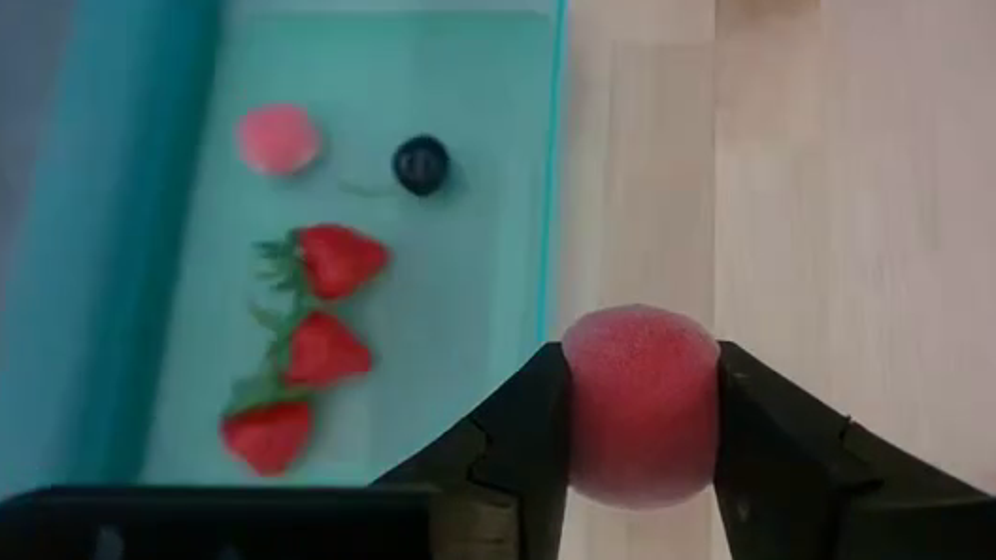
i wonder if the pink berry at x=274, y=132 is wider than 50mm
(Y/N)
N.
check: width of the small dark berry at x=421, y=157 < 45mm? (Y/N)
Y.
